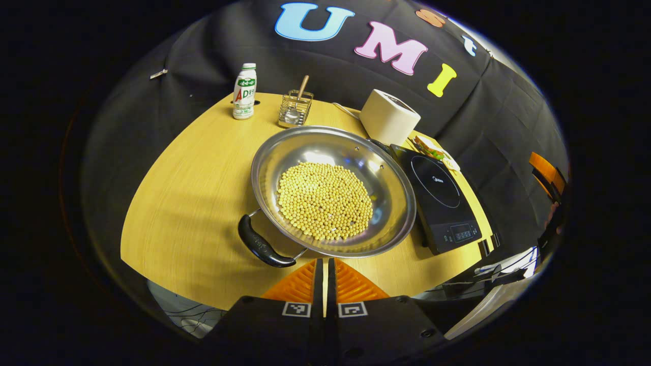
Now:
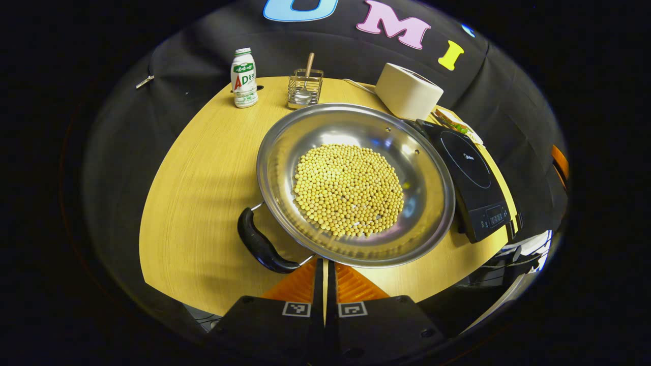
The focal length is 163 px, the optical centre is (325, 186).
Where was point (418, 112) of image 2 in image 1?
[395, 137]
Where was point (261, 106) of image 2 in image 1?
[255, 120]
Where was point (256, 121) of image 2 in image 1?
[247, 134]
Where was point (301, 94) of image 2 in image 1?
[291, 114]
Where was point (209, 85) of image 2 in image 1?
[213, 92]
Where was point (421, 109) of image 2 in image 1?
[398, 135]
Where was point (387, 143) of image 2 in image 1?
[360, 163]
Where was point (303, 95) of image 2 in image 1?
[292, 115]
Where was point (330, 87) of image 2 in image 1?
[318, 109]
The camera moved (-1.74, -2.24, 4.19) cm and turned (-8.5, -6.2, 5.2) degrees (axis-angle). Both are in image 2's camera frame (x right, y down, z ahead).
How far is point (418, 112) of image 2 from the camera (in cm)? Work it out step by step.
Same point in image 1: (395, 137)
Lens distortion: too large to triangulate
Depth ≈ 37.4 cm
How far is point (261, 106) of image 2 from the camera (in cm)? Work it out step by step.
Same point in image 1: (255, 120)
Lens distortion: too large to triangulate
Depth ≈ 36.0 cm
